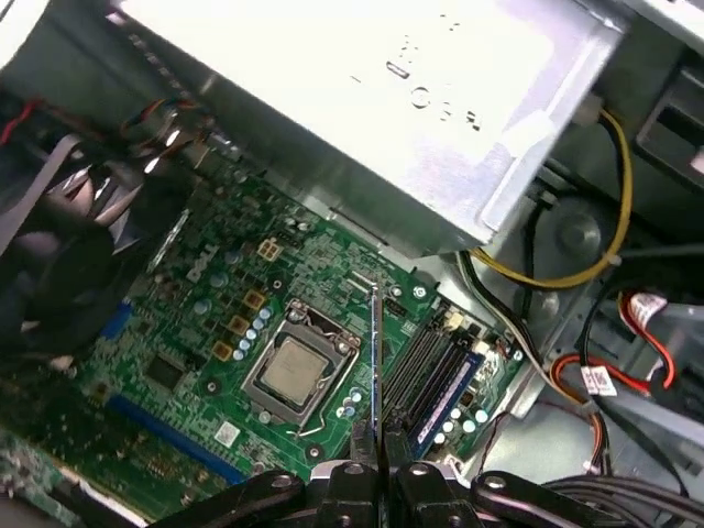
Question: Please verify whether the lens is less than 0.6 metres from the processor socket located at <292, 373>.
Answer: yes

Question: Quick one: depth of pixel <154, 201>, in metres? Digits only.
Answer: 0.198

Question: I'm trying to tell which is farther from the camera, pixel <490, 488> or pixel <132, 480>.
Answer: pixel <132, 480>

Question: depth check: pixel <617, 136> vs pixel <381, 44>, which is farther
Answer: pixel <617, 136>

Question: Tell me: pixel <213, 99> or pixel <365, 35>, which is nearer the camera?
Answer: pixel <365, 35>

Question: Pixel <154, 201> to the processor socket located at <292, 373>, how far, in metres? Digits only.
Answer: 0.125

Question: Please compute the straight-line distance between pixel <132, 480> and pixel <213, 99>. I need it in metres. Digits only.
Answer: 0.181

